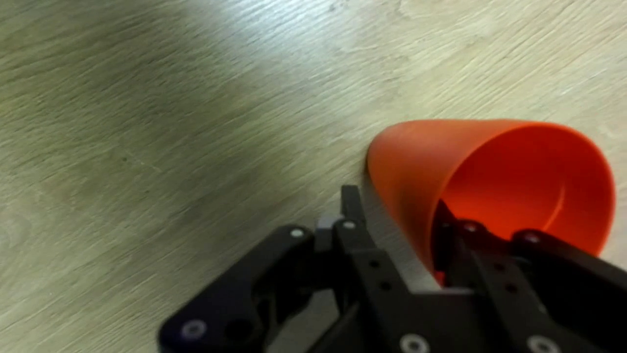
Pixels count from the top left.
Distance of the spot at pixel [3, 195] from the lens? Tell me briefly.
234 millimetres.

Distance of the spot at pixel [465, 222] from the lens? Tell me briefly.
132 millimetres.

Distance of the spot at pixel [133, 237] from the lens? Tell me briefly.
255 millimetres.

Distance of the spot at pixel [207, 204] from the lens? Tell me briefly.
258 millimetres.

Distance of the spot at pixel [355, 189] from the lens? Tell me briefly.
161 millimetres.

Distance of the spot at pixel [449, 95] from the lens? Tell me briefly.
266 millimetres.

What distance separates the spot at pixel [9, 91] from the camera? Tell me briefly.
It's roughly 221 millimetres from the lens.

